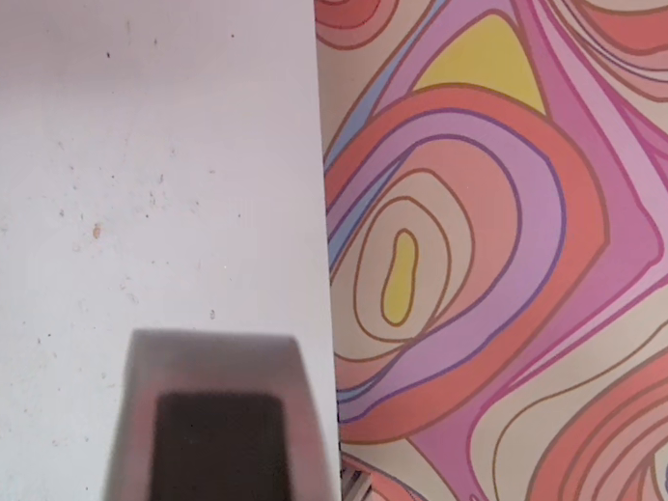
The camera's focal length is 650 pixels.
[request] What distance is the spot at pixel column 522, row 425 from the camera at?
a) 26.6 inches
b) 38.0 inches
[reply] a
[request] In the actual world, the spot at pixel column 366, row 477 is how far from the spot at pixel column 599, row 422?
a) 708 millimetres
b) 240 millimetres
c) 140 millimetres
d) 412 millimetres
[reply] b
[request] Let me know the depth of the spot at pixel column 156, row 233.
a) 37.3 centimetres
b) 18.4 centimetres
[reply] a
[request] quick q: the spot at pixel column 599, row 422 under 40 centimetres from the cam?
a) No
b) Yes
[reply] a
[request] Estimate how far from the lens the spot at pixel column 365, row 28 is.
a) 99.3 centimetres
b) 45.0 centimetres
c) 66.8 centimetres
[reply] c
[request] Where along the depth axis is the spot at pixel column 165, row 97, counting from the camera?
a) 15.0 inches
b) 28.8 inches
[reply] a
